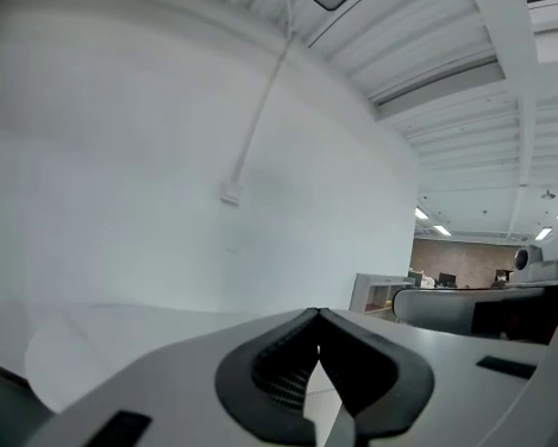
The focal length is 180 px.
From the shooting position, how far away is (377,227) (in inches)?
54.32

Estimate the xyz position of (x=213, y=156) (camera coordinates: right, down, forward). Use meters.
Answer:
(-0.325, -0.321, 0.846)

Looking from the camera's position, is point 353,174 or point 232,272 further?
point 353,174

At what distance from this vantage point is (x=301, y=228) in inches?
41.60

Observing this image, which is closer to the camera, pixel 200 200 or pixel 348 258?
pixel 200 200

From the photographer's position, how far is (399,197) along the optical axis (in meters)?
1.540

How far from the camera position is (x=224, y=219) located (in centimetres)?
87.0

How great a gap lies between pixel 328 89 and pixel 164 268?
1.562 meters

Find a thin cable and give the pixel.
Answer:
(259, 111)

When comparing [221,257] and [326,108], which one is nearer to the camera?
[221,257]

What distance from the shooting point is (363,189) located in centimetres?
130.0

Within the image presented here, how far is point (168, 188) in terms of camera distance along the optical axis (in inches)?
29.99

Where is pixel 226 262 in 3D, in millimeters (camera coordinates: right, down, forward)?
(-256, 186, 872)

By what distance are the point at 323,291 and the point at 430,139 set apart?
1.826m

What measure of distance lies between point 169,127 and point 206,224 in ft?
1.592

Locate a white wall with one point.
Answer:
(116, 151)

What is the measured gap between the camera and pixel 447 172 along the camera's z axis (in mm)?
1621

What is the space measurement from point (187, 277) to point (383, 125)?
6.551 feet

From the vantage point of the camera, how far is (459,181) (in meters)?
1.648
